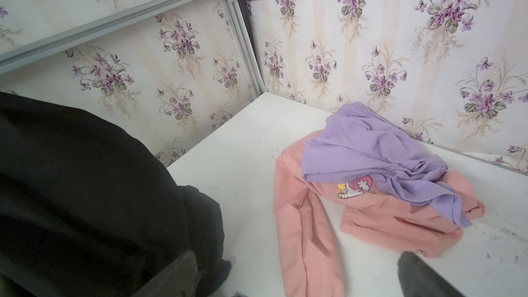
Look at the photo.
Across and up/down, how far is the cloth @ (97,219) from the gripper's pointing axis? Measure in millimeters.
The sideways and vertical offset from the gripper's axis to the cloth @ (97,219) is 187 mm left and 61 mm down.
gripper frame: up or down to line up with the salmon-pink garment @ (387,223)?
In gripper coordinates, pointing straight at the salmon-pink garment @ (387,223) requires the gripper to move down.
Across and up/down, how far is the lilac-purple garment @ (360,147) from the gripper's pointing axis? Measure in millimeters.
The sideways and vertical offset from the gripper's axis to the lilac-purple garment @ (360,147) is 151 mm right and 130 mm down.
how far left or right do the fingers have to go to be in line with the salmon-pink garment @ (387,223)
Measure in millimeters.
Taken left-right from the claw, the salmon-pink garment @ (387,223) is located 173 mm right.
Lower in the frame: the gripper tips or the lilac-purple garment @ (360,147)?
The gripper tips are lower in the frame.
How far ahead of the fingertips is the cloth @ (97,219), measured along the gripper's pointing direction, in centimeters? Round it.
The approach-axis offset between the TCP and the cloth @ (97,219) is 9 cm.
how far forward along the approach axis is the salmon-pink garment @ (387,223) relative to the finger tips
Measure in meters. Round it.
The along-axis distance from the fingertips to the salmon-pink garment @ (387,223) works out to 0.22 m.
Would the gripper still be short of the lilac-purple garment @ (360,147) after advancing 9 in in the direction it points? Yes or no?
yes
